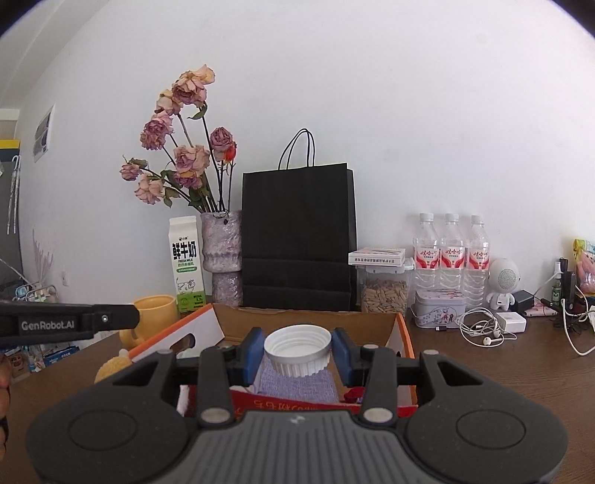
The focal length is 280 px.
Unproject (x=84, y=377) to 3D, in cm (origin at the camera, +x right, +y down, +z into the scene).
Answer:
(-35.1, 17.8, 32.5)

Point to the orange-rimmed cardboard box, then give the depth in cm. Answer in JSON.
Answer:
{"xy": [404, 337], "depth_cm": 32.9}

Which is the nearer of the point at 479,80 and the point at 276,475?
the point at 276,475

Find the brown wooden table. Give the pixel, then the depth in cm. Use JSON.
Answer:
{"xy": [521, 372], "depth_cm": 29.7}

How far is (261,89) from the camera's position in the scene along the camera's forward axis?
0.653 m

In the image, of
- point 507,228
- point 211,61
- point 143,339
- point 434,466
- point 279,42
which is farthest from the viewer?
point 211,61

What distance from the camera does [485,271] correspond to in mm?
525

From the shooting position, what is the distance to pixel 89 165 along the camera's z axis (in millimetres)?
956

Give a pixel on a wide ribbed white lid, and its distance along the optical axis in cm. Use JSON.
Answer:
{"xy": [298, 348], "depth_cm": 13.0}

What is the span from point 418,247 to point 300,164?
0.349 meters

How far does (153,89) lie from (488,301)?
1268 millimetres

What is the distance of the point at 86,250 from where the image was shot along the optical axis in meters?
1.052

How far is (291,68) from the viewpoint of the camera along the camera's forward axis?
0.614 m

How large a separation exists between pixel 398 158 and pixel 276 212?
0.314m

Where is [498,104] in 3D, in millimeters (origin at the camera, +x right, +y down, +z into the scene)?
(502, -413, 462)

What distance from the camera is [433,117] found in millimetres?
535

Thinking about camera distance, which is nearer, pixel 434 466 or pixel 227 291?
pixel 434 466

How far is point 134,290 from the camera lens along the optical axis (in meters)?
0.960

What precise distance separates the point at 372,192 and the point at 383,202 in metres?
0.035

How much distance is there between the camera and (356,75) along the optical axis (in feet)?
1.864
